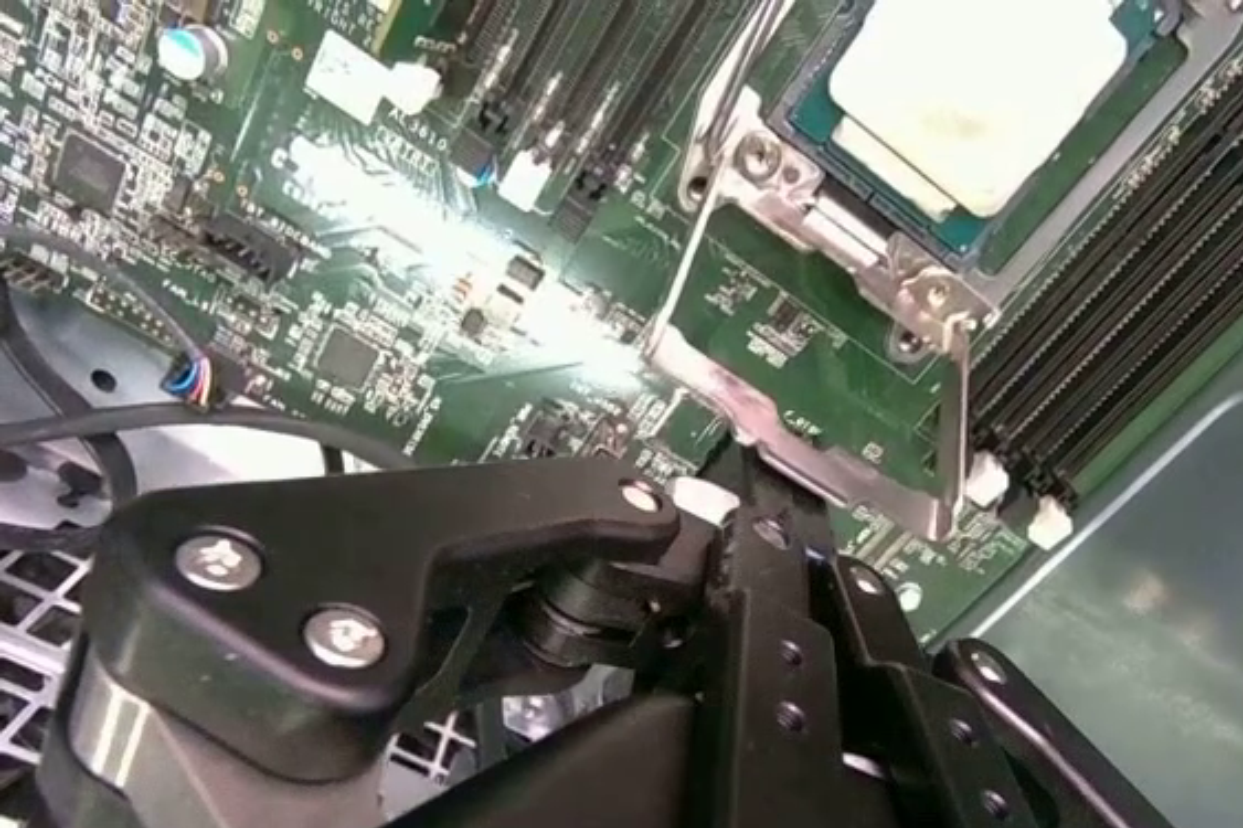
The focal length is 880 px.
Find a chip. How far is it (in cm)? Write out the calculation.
Pixel: (91, 175)
Opposite edges: (78, 205), (99, 144)
Size in pixels = sqrt((99 - 78)^2 + (205 - 144)^2) = 65 px
Actual size ≈ 1.3 cm
Depth = focal length * actual size / size in pixels = 880 * 1.3 / 65 = 17.6 cm
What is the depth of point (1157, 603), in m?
0.183
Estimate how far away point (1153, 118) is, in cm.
16.8
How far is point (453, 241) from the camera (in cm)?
18.1
